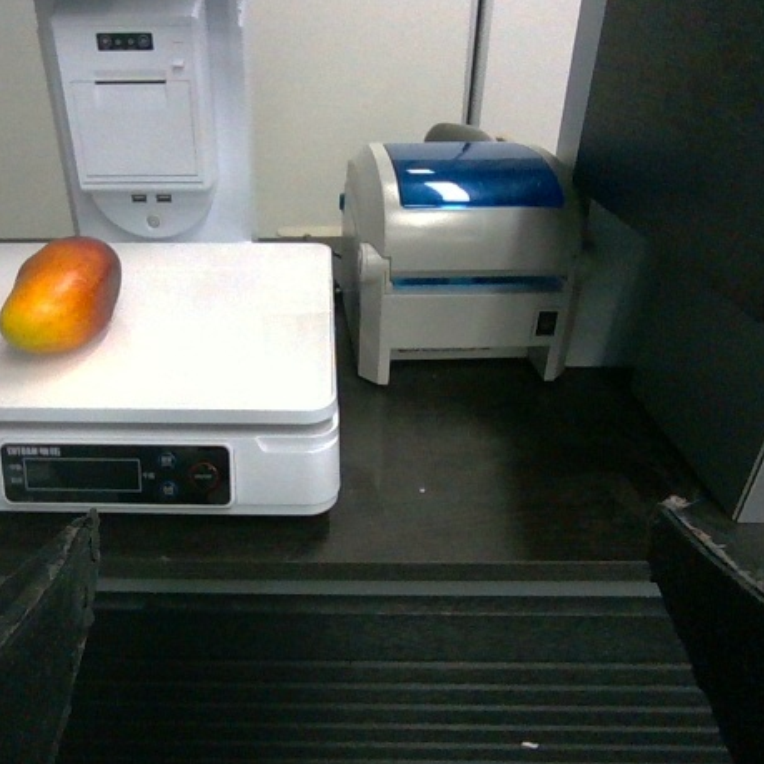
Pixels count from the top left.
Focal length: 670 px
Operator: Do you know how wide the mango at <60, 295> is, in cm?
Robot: Around 6 centimetres across.
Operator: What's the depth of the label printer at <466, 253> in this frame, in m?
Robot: The label printer at <466, 253> sits about 0.51 metres away.
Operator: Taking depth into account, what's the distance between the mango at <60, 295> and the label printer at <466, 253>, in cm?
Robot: Approximately 29 centimetres.
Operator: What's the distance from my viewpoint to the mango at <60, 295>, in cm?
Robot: That's 40 centimetres.
